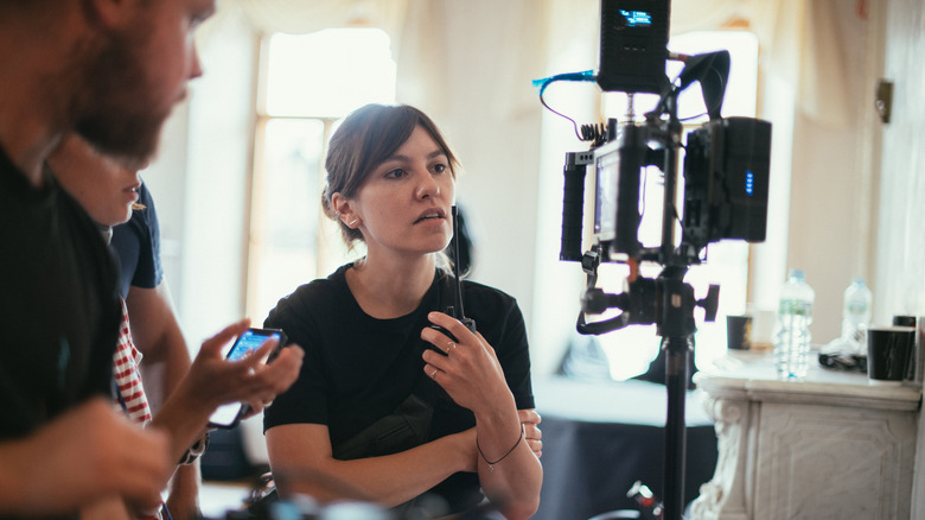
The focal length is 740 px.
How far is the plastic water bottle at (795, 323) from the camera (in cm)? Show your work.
Endpoints: (799, 269), (789, 378)
Actual span ~ 37.3 cm
Span in pixels = sqrt((799 - 789)**2 + (378 - 269)**2) = 109 px
Distance = focal length * actual span / span in pixels = 740 * 37.3 / 109 = 253.2 cm
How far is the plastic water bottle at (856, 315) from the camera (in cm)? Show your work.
Endpoints: (860, 277), (854, 353)
Actual span ~ 31.5 cm
Span in pixels = sqrt((860 - 854)**2 + (353 - 277)**2) = 76 px
Distance = focal length * actual span / span in pixels = 740 * 31.5 / 76 = 306.7 cm
